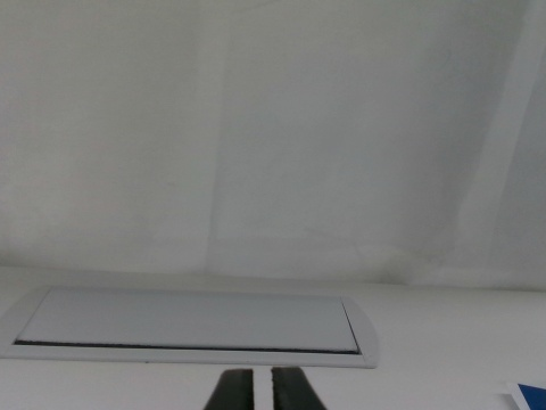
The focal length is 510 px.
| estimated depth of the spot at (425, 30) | 18.5 inches. |
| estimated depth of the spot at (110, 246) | 21.3 inches. |
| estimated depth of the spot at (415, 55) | 18.9 inches. |
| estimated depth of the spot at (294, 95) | 19.1 inches. |
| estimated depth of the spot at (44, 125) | 19.2 inches. |
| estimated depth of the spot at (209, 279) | 21.7 inches. |
